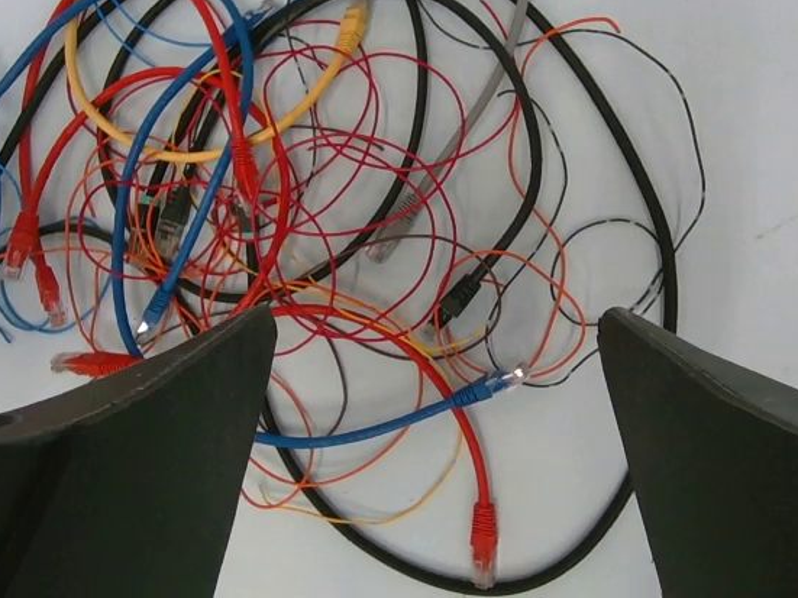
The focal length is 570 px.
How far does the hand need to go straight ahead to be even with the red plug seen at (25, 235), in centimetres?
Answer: About 14.5 cm
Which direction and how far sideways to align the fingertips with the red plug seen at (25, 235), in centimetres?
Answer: Left by 25.4 cm
